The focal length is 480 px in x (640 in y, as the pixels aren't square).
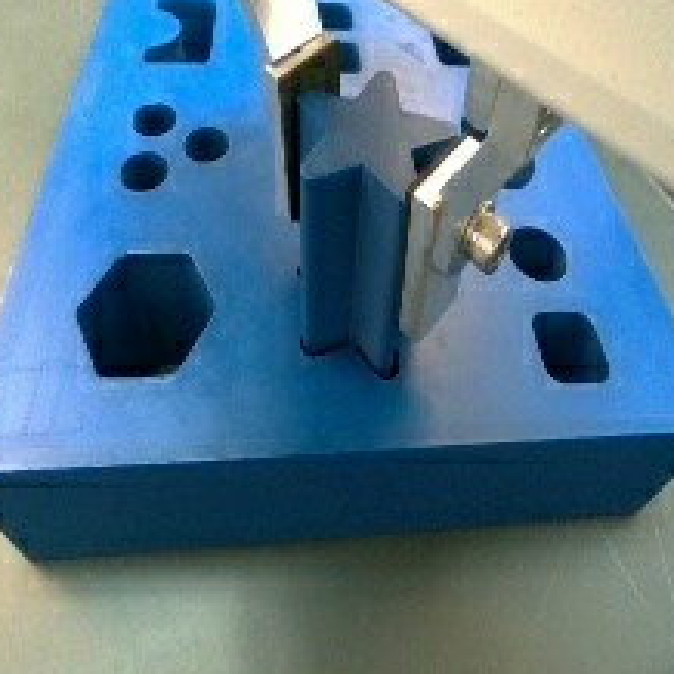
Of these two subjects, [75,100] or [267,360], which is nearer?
[267,360]

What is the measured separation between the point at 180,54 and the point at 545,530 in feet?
0.763

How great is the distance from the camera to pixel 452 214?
0.107m

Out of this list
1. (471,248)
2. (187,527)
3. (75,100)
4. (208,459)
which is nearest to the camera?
(471,248)

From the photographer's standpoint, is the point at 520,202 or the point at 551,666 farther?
the point at 520,202

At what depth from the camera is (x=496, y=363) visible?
0.505 feet

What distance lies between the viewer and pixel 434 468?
0.145 m

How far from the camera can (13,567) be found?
0.164 metres

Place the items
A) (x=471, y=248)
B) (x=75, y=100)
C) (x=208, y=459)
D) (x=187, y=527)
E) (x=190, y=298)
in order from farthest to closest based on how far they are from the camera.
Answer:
(x=75, y=100) > (x=190, y=298) > (x=187, y=527) > (x=208, y=459) > (x=471, y=248)

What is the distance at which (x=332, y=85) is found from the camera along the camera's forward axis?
0.452 feet

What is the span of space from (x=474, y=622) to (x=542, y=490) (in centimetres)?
4.1

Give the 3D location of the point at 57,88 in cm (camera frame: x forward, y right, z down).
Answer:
(29.7, -17.3, -11.6)

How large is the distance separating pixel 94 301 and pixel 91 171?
4.8 cm

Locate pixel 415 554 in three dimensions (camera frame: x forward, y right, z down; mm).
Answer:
(174, 29, 59)

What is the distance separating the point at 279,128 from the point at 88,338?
0.081 metres

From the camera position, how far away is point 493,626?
16.4 centimetres

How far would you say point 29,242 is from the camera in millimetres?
165

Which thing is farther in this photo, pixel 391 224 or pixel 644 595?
pixel 644 595

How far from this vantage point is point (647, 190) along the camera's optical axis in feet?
0.943

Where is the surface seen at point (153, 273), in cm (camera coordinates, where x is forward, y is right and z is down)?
(17.2, -6.5, -1.7)

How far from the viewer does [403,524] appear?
0.555 feet

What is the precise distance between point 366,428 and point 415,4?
0.084 meters

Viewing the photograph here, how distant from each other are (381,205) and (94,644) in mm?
138
